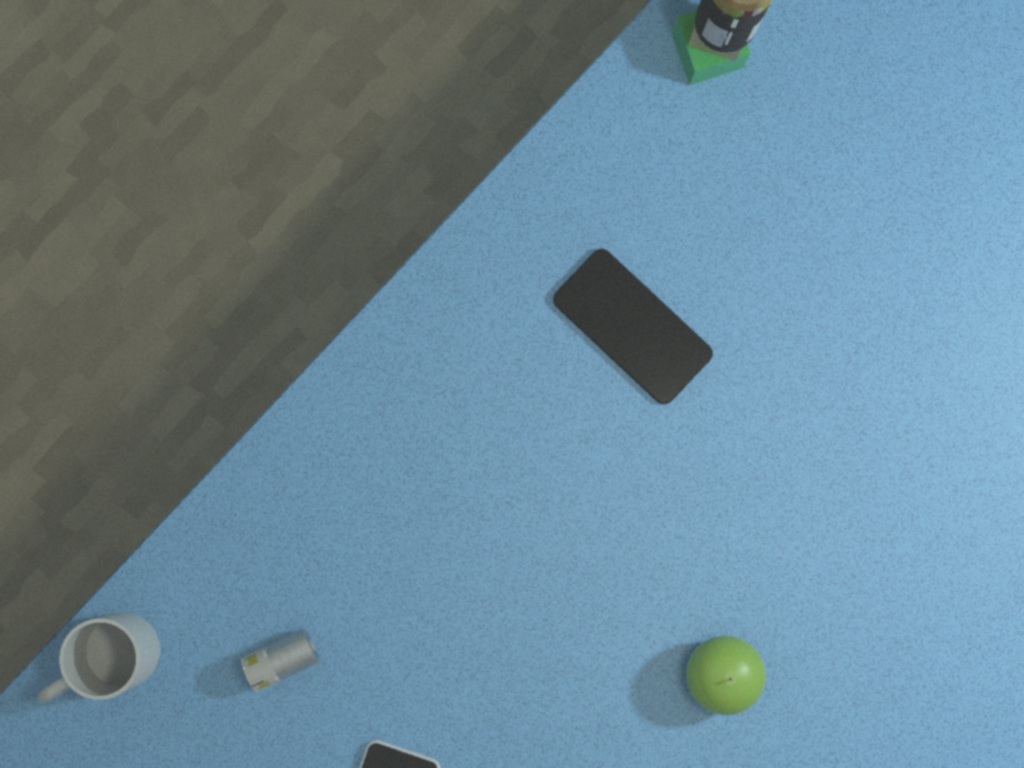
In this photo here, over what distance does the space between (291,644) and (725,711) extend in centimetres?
38.0

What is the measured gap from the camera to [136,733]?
4.983ft

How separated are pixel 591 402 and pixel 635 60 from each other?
12.36 inches

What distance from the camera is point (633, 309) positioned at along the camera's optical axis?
5.038 feet

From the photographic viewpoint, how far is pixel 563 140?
1554 mm

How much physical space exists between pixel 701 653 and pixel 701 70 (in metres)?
0.509

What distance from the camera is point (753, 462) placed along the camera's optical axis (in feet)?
5.034

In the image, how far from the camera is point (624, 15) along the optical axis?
2.227m

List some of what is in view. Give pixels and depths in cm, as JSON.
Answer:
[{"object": "phone", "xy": [632, 326], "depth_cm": 153.4}]

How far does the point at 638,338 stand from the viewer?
1.534 meters

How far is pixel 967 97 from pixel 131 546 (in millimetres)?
1189

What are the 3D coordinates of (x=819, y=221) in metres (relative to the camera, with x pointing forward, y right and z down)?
(1.549, 0.278, -0.147)

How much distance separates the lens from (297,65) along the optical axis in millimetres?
2223

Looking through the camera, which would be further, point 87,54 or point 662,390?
point 87,54

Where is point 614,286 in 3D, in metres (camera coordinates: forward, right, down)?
(1.537, 0.092, -0.087)

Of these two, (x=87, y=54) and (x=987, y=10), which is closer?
(x=987, y=10)

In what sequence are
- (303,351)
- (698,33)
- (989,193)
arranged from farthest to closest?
(303,351) > (989,193) > (698,33)

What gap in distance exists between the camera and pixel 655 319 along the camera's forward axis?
1535 millimetres
